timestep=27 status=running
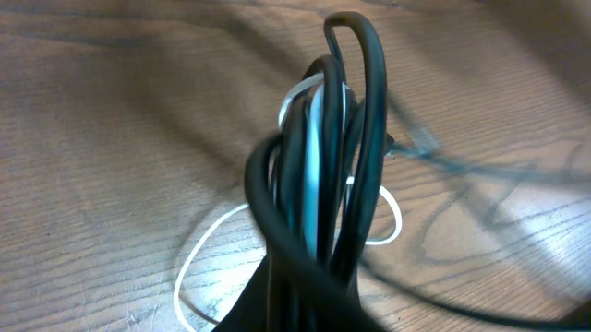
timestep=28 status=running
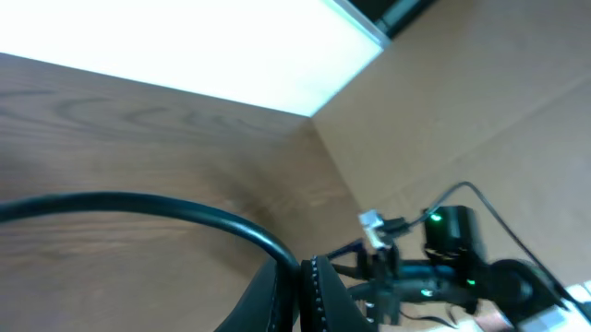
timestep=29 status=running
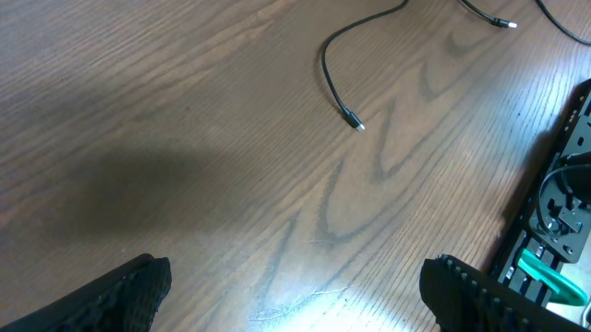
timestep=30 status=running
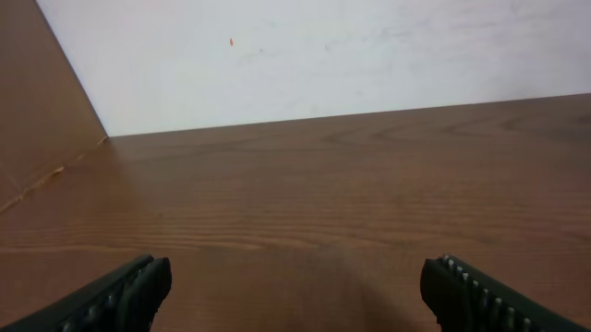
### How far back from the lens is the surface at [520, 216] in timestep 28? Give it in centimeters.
76.2 cm

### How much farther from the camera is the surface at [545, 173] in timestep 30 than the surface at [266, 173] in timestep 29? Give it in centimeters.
4.9 cm

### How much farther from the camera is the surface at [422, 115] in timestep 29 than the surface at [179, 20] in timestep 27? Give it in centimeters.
16.6 cm

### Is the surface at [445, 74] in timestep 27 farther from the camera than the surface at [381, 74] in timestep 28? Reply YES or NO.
NO

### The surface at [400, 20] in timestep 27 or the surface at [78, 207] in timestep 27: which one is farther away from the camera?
the surface at [400, 20] in timestep 27

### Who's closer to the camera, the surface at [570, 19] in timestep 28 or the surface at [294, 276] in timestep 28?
the surface at [294, 276] in timestep 28

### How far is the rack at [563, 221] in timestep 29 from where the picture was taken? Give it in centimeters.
33.9 cm

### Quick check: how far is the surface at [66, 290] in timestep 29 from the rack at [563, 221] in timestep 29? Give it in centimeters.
51.2 cm

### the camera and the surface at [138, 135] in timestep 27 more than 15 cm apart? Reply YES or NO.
YES

